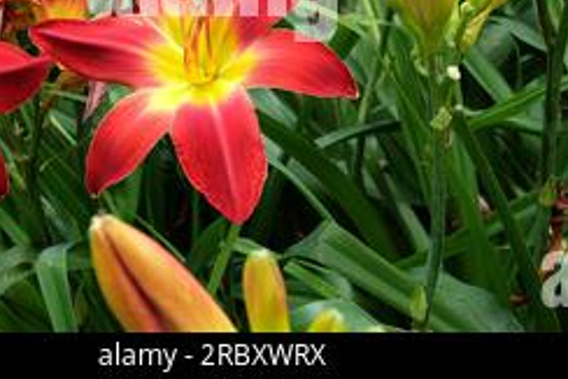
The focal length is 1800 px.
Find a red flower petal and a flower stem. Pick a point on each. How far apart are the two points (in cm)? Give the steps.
Red flower petal: pixel (222, 154), depth ≈ 61.7 cm
Flower stem: pixel (557, 70), depth ≈ 73.9 cm
Offset across the image ≈ 14.0 cm
Depth offset = 73.9 - 61.7 = 12.2 cm
Distance = √(offset across the image² + depth offset²) = √(14.0² + 12.2²) = 18.6 cm
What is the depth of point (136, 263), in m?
0.489
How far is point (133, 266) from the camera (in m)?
0.489
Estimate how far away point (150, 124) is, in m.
0.636
